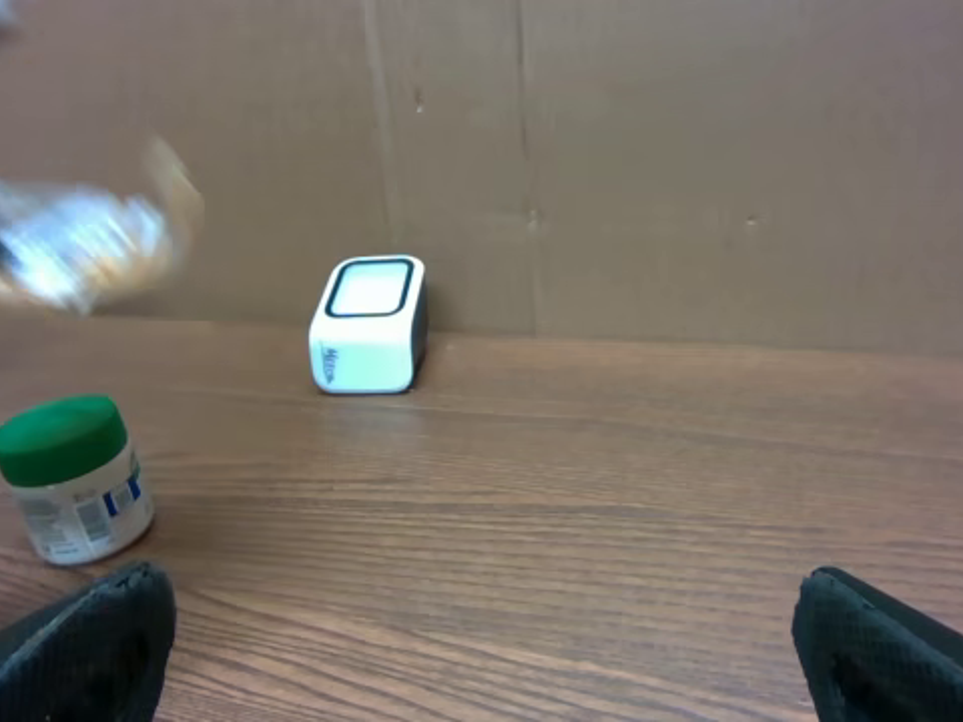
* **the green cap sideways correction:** left: 24.5cm
